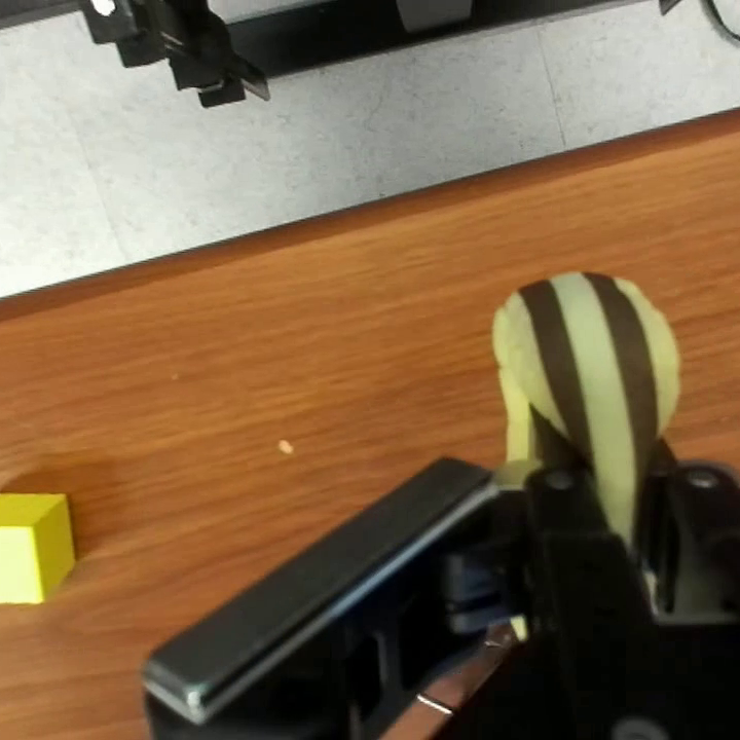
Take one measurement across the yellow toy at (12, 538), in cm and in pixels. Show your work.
Real span ≈ 4.1 cm
Edge pixels: (12, 493), (12, 602)
Span in pixels = 602 − 493 = 109 px
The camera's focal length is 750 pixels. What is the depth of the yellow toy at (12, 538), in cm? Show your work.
Distance = focal length × real span / span in pixels = 750 × 4.1 / 109 = 28.2 cm
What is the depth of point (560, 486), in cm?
12.6
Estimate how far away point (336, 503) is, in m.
0.298
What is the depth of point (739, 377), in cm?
28.6
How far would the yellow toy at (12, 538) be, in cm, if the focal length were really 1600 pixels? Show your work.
Distance = focal length × real span / span in pixels = 1600 × 4.1 / 109 = 60.2 cm
